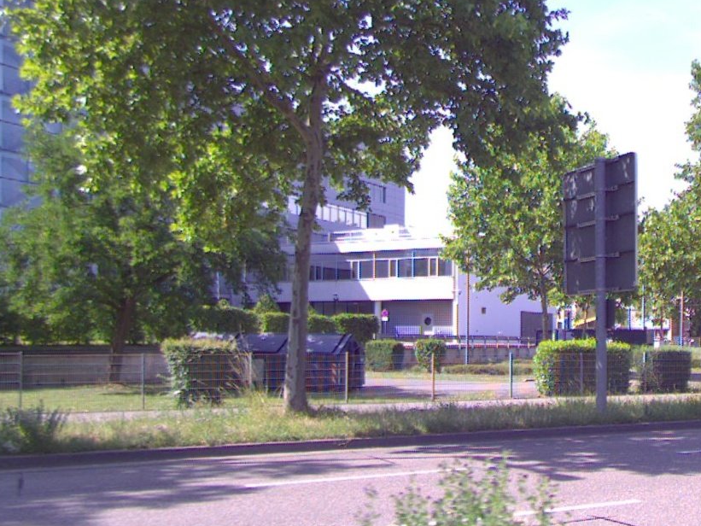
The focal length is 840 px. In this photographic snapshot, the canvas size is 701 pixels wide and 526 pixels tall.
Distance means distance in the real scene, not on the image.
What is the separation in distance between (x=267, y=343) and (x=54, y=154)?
8.85 meters

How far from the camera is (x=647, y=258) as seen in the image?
3315 cm

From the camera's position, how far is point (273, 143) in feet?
51.4

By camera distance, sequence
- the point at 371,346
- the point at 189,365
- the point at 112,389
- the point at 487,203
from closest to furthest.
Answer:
the point at 189,365, the point at 112,389, the point at 487,203, the point at 371,346

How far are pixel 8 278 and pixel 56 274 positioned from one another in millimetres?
1410

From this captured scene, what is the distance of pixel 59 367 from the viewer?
111 ft

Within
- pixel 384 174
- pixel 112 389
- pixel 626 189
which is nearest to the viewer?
pixel 626 189

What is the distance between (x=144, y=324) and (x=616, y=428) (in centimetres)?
2254

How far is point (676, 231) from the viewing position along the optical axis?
1303 inches

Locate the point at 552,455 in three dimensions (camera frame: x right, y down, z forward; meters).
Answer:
(2.59, 2.37, 10.45)

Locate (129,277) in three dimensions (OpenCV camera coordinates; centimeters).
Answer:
(-677, 51, 2853)

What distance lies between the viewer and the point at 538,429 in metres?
14.0

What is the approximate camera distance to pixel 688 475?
8480 mm

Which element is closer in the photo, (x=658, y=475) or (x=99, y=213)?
(x=658, y=475)

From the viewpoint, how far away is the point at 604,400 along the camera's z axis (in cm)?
1743

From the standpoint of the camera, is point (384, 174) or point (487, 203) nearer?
point (384, 174)

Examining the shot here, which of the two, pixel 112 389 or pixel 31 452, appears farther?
pixel 112 389

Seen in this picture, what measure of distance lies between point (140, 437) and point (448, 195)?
27963 millimetres

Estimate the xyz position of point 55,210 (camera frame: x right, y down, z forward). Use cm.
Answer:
(-949, -159, 3057)

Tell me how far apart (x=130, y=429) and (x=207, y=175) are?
6.74 m

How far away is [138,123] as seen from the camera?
1697cm

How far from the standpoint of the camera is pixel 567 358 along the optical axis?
25400 millimetres

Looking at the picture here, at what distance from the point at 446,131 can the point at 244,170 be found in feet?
17.6
